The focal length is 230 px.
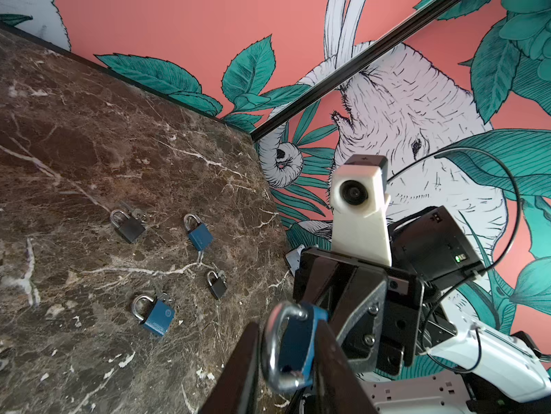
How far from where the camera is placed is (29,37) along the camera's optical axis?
0.361 m

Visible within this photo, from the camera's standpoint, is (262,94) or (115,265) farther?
(262,94)

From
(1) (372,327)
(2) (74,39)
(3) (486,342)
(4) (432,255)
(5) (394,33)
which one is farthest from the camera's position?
(5) (394,33)

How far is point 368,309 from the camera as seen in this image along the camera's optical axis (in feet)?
0.528

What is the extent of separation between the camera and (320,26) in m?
0.585

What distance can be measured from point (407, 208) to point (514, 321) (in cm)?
36.5

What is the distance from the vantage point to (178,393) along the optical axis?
0.350 metres

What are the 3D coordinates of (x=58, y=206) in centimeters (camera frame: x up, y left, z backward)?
(0.2, 28.2, -31.3)

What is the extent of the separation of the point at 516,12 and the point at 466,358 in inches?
31.51

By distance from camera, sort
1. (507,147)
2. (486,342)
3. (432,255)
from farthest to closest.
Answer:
(507,147) → (486,342) → (432,255)

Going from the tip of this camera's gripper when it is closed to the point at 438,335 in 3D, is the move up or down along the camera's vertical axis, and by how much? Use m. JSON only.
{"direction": "down", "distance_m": 0.088}

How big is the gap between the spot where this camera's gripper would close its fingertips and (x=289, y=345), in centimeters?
3.0

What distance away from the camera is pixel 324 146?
819 millimetres

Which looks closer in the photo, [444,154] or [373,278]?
[373,278]

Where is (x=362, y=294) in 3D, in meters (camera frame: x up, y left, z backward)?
(-0.053, -0.058, -0.152)

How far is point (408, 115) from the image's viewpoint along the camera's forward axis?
27.03 inches

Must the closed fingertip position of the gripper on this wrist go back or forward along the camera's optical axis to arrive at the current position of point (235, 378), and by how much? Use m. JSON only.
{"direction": "back", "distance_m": 0.029}

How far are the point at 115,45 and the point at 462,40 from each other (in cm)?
86.2

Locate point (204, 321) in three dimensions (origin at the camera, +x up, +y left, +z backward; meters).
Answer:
(-0.190, 0.126, -0.427)

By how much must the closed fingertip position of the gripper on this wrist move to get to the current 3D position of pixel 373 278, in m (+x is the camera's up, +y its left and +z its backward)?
(0.001, -0.067, -0.067)

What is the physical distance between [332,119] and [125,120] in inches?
24.28

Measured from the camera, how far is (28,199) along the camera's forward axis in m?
0.291

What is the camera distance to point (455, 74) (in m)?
0.626

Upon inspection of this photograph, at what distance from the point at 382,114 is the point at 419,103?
10.4 cm

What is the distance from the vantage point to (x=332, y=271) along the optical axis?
174 mm

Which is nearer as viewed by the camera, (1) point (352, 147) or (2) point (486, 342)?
(2) point (486, 342)

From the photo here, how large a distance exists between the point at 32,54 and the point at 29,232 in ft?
0.853
